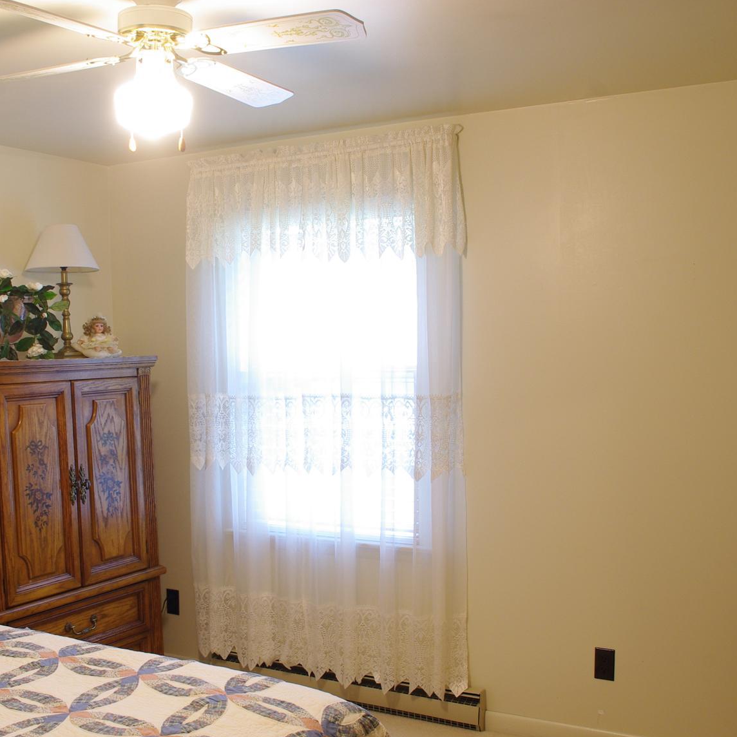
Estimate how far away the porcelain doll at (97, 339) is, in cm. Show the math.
Edge pixels: (72, 345), (119, 345)
Real size ≈ 17.8 cm
Size in the image = 119 − 72 = 47 px
Focal length ≈ 990 px
Depth = focal length × real size ÷ size in the image = 990 × 17.8 ÷ 47 = 374.9 cm
